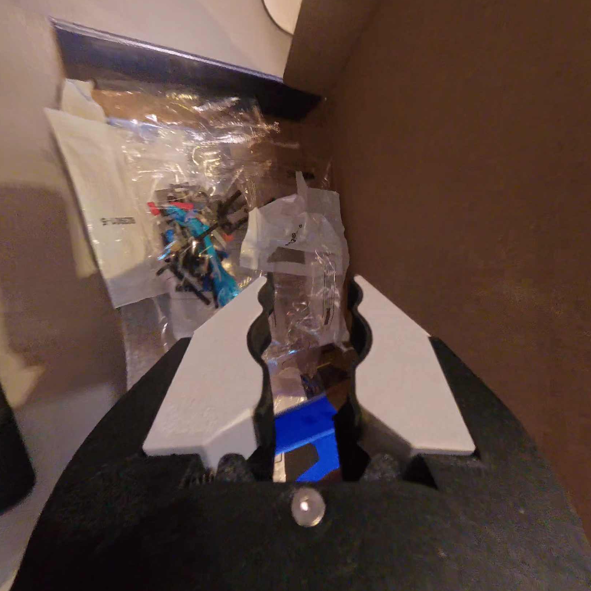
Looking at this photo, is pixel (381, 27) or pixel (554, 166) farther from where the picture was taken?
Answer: pixel (381, 27)
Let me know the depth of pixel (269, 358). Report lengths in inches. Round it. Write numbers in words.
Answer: eleven inches
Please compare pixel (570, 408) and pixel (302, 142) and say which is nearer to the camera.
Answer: pixel (570, 408)
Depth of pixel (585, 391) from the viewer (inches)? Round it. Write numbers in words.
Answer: four inches
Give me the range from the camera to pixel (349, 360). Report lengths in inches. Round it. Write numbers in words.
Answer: thirteen inches
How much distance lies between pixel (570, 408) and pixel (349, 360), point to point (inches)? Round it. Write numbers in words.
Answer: nine inches
